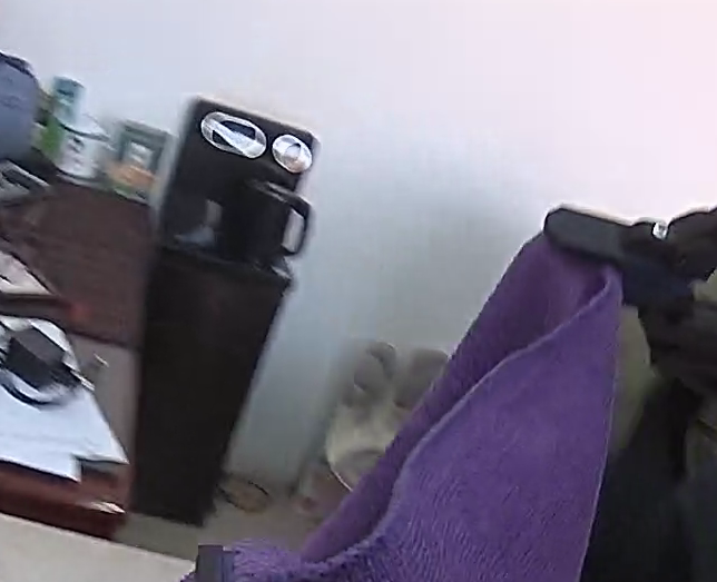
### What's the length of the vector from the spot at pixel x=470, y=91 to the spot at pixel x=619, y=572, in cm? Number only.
123.7

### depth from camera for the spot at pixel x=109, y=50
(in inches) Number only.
70.2

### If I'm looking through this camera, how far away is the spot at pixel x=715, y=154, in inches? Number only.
85.5

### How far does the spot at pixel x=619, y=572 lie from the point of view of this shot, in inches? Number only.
44.1

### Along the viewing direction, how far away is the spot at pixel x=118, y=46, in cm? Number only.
178.6

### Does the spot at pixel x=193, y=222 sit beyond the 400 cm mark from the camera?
no

